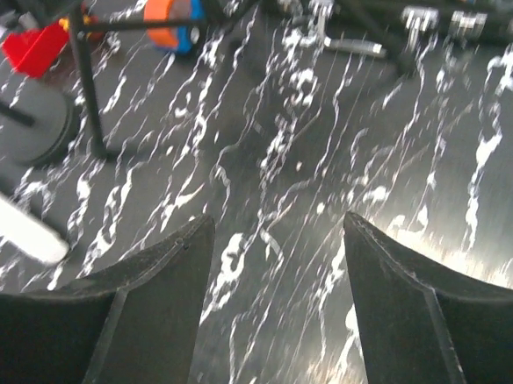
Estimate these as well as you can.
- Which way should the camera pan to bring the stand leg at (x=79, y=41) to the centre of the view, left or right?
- Left.
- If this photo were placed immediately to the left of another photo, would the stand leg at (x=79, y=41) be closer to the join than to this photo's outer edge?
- No.
